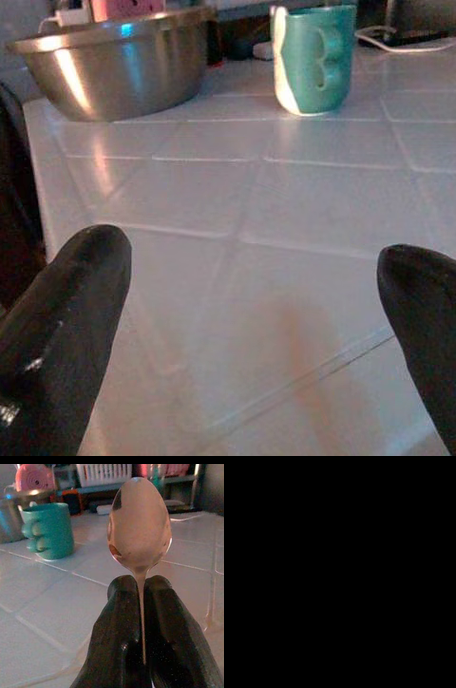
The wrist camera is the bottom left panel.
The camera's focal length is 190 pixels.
- From the viewpoint of this shot, is the spoon @ 138,530 under 20 cm away? Return a boolean.
- True
- Determine whether the spot at 38,576 is positioned farther from the camera than the spot at 6,665. Return a boolean.
- True
- Distance of the spot at 143,587 from camera < 20 cm? Return a boolean.
- True
- How far is the spot at 103,482 from me, looking through this camera, in centimetres? Answer in a sentence.
- I'd estimate 71.5 cm.
- what is distance of the spot at 96,546 to the camera
Report lengths in centimetres. Answer in a sentence.
- It's 38.6 cm away.
- distance the spot at 38,576 and the spoon @ 138,530
Report lengths in centimetres. Tell me briefly.
- About 23.0 cm apart.
- From where this photo was taken, how far away is the spot at 125,532, in centimetres? Tell me briefly.
- Maybe 11.6 cm.
